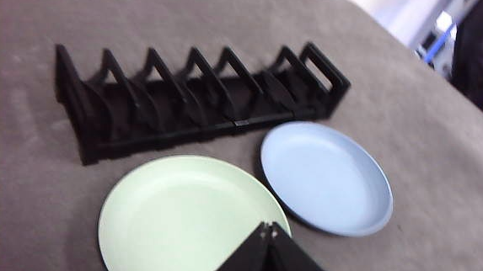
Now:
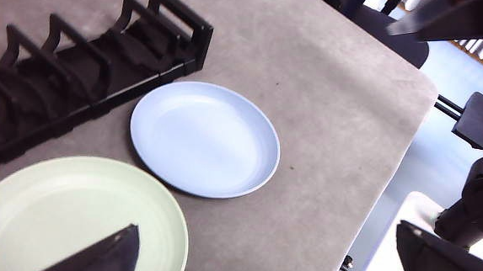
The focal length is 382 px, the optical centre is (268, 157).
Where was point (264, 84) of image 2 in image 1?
[384, 145]
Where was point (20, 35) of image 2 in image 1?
[200, 57]
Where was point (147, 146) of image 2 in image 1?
[271, 168]
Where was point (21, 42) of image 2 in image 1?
[197, 62]
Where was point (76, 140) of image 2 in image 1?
[214, 149]
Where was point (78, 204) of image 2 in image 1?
[205, 199]
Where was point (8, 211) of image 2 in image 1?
[152, 187]
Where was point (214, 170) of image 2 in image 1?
[324, 206]
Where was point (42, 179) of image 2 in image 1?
[184, 170]
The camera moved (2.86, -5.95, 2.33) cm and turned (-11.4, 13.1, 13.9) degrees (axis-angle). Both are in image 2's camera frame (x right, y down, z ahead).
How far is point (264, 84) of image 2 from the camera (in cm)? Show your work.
Match in image 1: (384, 145)
Lens distortion: small
With the camera's turn undone = (384, 145) rotated by (11.4, -13.1, -13.9) degrees = (281, 53)
Disparity in y = 53 - 84 = -31 px
Pixels from centre = 53 - 157 = -104 px
Depth = (focal length · move down - pixels from centre · move ahead) / disparity = (382 · (-5.95) - (-104) · 2.33) / (-31) = (-2272.9 - (-242.32)) / (-31) = -2030.58 / (-31) = 65.5 cm
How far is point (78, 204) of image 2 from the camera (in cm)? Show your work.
Match in image 1: (205, 199)
Lens distortion: small
With the camera's turn undone = (205, 199) rotated by (11.4, -13.1, -13.9) degrees = (115, 149)
Disparity in y = 149 - 204 = -55 px
Pixels from centre = 149 - 157 = -8 px
Depth = (focal length · move down - pixels from centre · move ahead) / disparity = (382 · (-5.95) - (-8) · 2.33) / (-55) = (-2272.9 - (-18.64)) / (-55) = -2254.26 / (-55) = 41.0 cm
